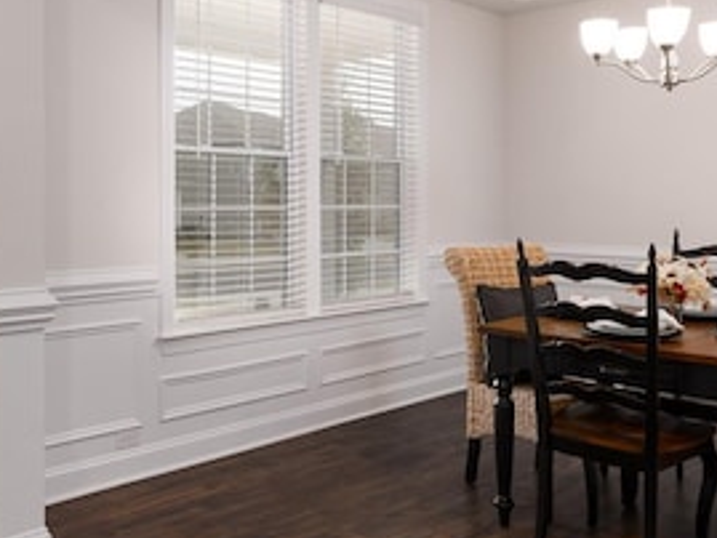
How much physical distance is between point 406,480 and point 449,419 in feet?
3.60

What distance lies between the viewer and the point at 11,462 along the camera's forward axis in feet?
9.27

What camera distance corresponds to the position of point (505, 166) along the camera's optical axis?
6.21 m

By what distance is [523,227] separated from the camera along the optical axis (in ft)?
20.3

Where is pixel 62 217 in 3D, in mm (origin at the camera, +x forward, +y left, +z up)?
(3474, 1301, 228)

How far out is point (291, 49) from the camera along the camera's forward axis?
14.7 feet

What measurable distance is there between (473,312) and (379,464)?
0.89 meters

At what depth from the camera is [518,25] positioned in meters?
6.05

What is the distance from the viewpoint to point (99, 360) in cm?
366

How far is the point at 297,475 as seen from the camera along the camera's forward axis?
13.1ft

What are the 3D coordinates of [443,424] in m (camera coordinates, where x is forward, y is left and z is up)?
(4.92, -0.46, -0.87)

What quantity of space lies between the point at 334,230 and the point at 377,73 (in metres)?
1.03

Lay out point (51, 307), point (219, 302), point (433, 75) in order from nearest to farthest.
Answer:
point (51, 307), point (219, 302), point (433, 75)

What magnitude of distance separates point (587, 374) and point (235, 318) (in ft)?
6.16

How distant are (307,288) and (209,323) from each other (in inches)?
28.8

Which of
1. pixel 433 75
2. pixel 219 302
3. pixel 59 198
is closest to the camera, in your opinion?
pixel 59 198

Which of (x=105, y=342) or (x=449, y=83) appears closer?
(x=105, y=342)

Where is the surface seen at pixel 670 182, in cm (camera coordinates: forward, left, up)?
(554, -193, 57)

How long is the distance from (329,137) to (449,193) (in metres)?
1.23

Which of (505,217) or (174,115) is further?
(505,217)

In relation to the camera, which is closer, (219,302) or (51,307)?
(51,307)

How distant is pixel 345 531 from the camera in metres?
3.38

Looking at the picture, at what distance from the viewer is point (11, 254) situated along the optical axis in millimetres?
2791
